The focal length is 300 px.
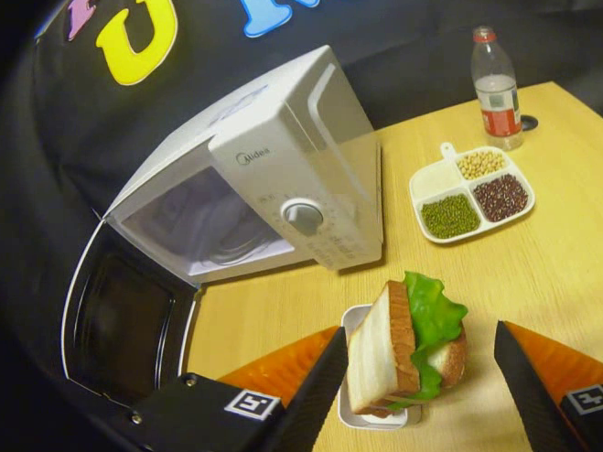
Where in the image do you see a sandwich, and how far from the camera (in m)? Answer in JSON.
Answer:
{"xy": [405, 343], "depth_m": 0.168}

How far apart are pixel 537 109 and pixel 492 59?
223 millimetres

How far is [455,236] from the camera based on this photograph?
0.960 ft

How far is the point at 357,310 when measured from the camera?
0.294 metres

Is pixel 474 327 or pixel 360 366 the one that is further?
pixel 474 327

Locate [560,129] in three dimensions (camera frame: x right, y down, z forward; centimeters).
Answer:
(39.9, -18.0, 30.8)

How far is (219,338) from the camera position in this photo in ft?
1.518

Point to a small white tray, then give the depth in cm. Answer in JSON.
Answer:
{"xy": [369, 419], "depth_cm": 23.0}

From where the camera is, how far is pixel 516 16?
1.067ft

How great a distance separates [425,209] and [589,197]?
8.59 inches

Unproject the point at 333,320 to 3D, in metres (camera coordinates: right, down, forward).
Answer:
(0.032, 0.131, 0.346)

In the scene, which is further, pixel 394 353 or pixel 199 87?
pixel 199 87

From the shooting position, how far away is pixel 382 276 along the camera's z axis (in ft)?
1.127

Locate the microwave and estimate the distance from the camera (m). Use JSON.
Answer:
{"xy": [259, 174], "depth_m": 0.265}

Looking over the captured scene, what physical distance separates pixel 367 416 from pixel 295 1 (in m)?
0.752

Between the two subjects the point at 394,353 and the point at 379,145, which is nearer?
the point at 394,353

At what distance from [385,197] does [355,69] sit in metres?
0.330

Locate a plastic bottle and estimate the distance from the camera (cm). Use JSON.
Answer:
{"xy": [497, 91], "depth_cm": 27.9}

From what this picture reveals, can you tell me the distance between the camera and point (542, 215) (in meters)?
0.251

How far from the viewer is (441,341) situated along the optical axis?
0.540 ft

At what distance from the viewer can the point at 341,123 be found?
0.349m
